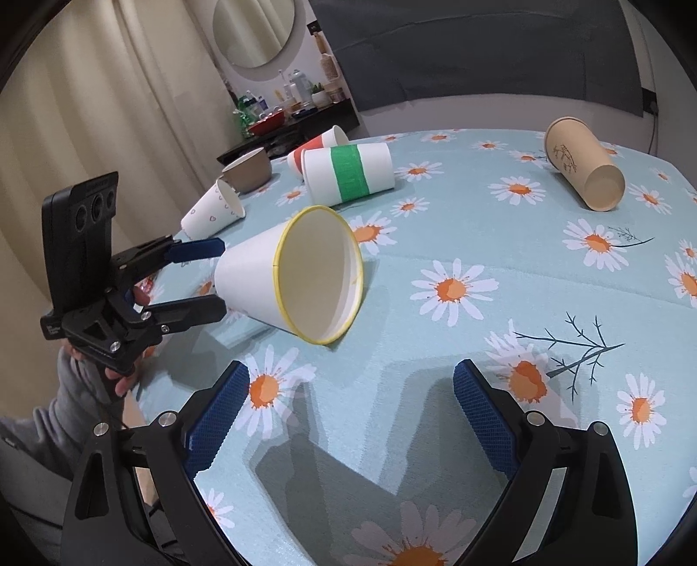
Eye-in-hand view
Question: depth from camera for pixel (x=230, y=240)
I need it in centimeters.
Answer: 34.3 cm.

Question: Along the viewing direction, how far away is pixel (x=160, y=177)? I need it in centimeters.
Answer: 93.3 cm.

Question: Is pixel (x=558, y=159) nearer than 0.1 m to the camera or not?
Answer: No.

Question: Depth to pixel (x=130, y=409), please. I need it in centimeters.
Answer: 17.8 cm.

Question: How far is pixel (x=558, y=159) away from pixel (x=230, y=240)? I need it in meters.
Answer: 0.408 m.

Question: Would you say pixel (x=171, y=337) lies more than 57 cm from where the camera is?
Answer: No.

